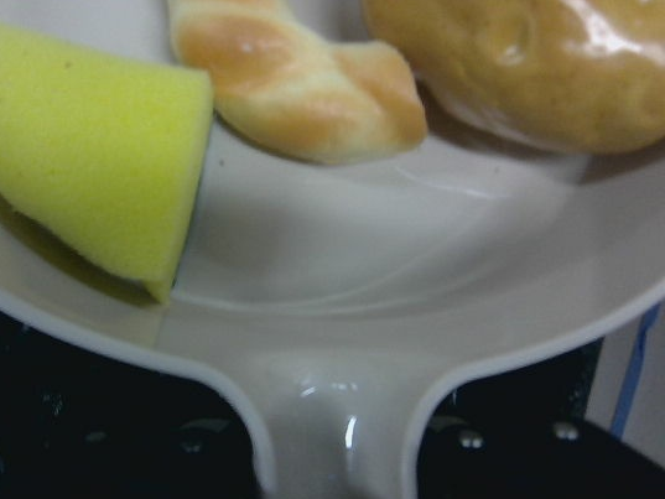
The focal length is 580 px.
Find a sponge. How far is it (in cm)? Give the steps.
Location: (88, 138)
Edges: (56, 235), (100, 50)
Size in the image = √((100 − 56)² + (235 − 50)²) = 190 px
Physical size ≈ 4.6 cm
Distance from the camera = focal length × physical size ÷ size in the image = 580 × 4.6 ÷ 190 = 14.0 cm
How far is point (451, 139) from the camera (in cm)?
18.3
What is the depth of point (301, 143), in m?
0.162
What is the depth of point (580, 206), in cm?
17.4
